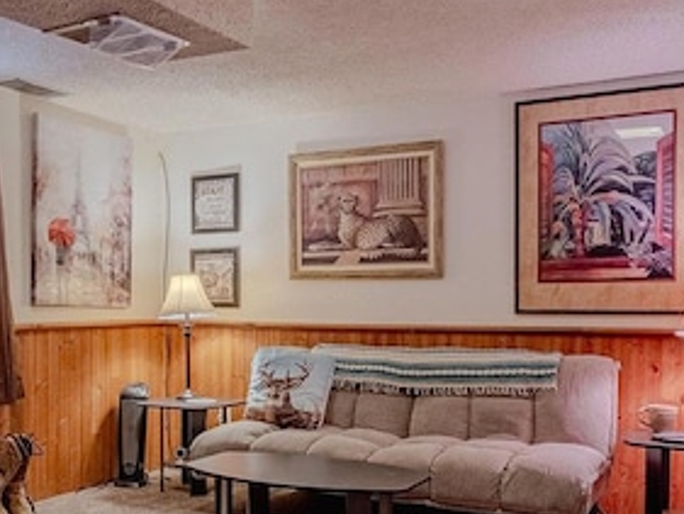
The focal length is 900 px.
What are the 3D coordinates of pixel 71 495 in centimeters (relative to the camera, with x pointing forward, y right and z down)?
(503, -158, 140)

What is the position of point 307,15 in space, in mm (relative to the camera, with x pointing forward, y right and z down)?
(3854, -150, -986)

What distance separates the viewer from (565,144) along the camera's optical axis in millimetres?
5002

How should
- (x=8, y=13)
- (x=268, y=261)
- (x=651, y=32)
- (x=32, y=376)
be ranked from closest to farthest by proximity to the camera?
(x=8, y=13) < (x=651, y=32) < (x=32, y=376) < (x=268, y=261)

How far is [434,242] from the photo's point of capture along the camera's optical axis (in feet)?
17.4

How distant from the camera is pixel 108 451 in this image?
5494mm

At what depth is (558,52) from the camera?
4443mm

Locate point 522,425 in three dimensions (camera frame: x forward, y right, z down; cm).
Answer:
(455, 91, 86)

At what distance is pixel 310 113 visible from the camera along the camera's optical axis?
571 cm

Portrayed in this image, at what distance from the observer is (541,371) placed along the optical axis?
4630 mm

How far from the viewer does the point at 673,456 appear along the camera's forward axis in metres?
4.61

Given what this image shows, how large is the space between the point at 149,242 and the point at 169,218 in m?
0.22

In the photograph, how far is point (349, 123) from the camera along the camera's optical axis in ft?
18.5

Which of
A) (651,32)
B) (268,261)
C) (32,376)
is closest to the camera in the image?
(651,32)

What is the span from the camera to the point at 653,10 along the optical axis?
3859mm

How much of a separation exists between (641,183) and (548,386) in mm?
1147

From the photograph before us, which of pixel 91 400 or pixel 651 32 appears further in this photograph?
pixel 91 400

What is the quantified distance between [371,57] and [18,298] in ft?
7.73

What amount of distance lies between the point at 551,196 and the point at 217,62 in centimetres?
192

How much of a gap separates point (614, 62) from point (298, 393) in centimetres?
234

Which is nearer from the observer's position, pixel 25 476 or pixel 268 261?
pixel 25 476

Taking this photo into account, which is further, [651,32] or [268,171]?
[268,171]

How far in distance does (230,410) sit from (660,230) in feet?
9.12
